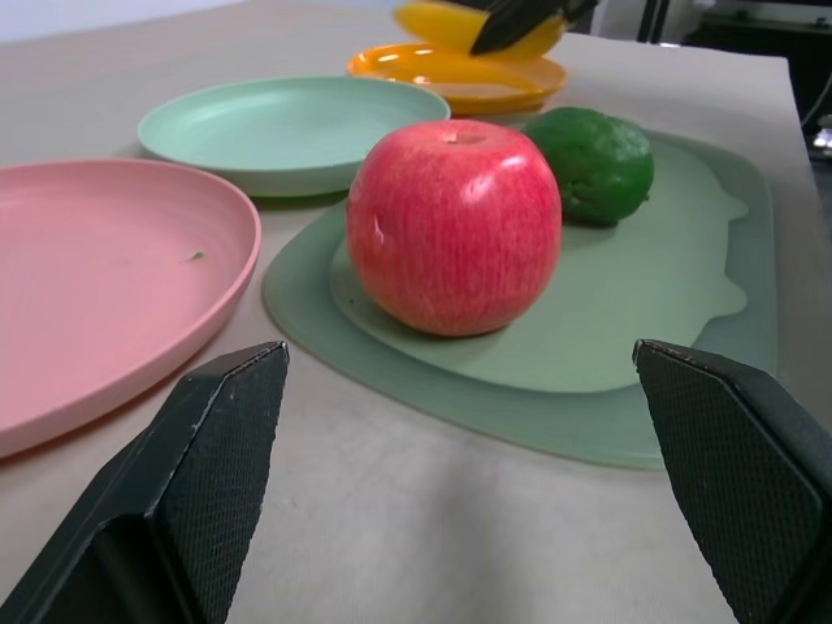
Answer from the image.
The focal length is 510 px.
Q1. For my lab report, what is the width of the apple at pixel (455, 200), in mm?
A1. Looks like 73 mm.

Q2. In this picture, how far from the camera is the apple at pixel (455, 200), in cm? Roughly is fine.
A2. Somewhere near 15 cm.

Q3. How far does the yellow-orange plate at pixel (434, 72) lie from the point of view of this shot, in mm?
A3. About 491 mm from the camera.

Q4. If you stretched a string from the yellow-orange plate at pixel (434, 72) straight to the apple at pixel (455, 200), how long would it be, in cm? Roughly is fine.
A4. I'd say 39 cm.

